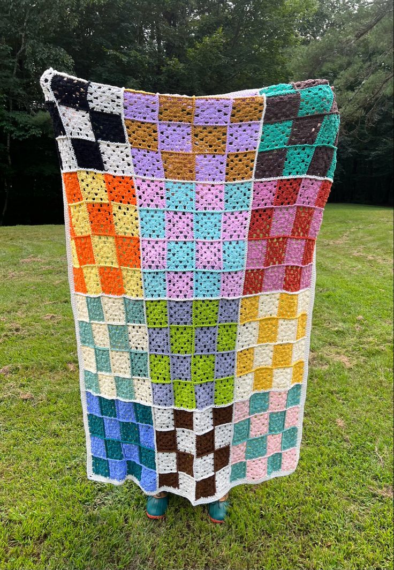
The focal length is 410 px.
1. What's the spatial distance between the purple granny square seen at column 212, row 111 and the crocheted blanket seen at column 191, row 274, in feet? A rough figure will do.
2 ft.
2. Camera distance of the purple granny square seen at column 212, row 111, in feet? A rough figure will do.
4 ft.
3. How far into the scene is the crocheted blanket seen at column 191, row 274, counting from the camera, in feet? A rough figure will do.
5 ft.
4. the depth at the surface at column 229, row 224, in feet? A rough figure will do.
5 ft.
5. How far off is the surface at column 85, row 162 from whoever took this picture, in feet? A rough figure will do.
5 ft.
